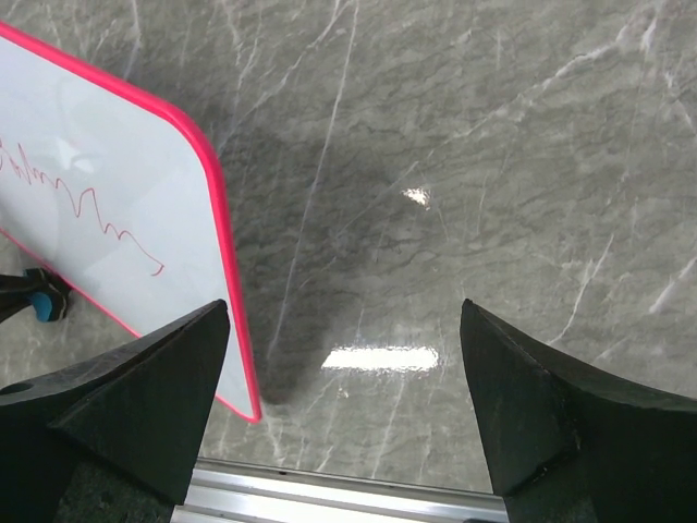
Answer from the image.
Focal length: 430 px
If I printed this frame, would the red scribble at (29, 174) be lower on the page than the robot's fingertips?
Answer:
no
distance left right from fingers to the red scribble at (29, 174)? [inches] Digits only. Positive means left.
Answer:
+9.4
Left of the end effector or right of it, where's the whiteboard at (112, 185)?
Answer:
left
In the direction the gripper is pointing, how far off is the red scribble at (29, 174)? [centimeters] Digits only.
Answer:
16.6
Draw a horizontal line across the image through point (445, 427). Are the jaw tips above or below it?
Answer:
above
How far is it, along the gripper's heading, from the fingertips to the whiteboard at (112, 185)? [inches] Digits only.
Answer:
4.1
